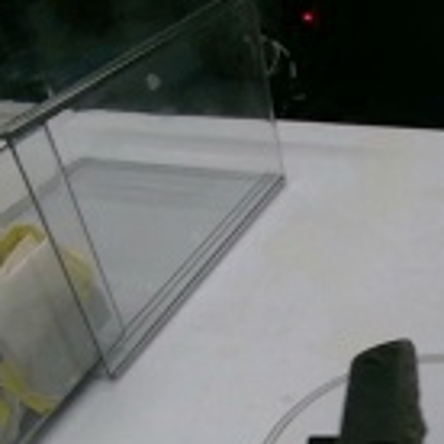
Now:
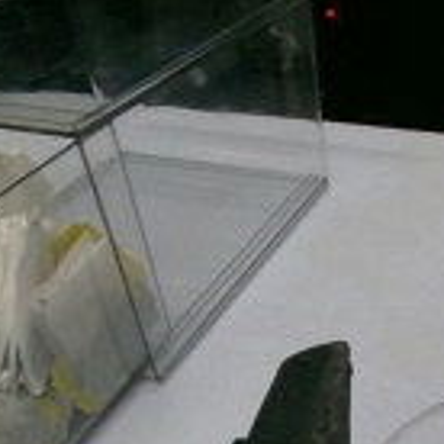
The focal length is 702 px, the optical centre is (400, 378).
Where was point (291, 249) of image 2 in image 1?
[247, 246]
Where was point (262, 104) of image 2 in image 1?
[209, 103]
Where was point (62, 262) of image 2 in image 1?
[4, 263]
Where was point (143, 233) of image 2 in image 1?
[86, 233]
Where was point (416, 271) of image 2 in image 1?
[370, 263]
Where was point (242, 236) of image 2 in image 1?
[195, 234]
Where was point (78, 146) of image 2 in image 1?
[10, 148]
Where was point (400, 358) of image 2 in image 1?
[351, 348]
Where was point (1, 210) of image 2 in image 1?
out of view
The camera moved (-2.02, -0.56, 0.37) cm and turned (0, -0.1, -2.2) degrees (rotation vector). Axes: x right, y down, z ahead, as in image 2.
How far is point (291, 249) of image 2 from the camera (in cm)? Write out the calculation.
Same point in image 1: (247, 246)
Lens distortion: small
Without the rotation = (247, 246) rotated by (0, 0.1, 2.2) degrees = (253, 240)
Disparity in x = 253 - 291 = -38 px
Pixels from centre = 253 - 400 = -147 px
Depth = (focal length * move right - pixels from centre * move ahead) / disparity = (702 * (-2.02) - (-147) * 0.37) / (-38) = (-1418.04 - (-54.39)) / (-38) = -1363.65 / (-38) = 35.9 cm
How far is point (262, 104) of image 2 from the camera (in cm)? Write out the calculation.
Same point in image 1: (209, 103)
Lens distortion: small
Without the rotation = (209, 103) rotated by (0, 0.1, 2.2) degrees = (221, 96)
Disparity in x = 221 - 262 = -41 px
Pixels from centre = 221 - 400 = -179 px
Depth = (focal length * move right - pixels from centre * move ahead) / disparity = (702 * (-2.02) - (-179) * 0.37) / (-41) = (-1418.04 - (-66.23)) / (-41) = -1351.81 / (-41) = 33.0 cm
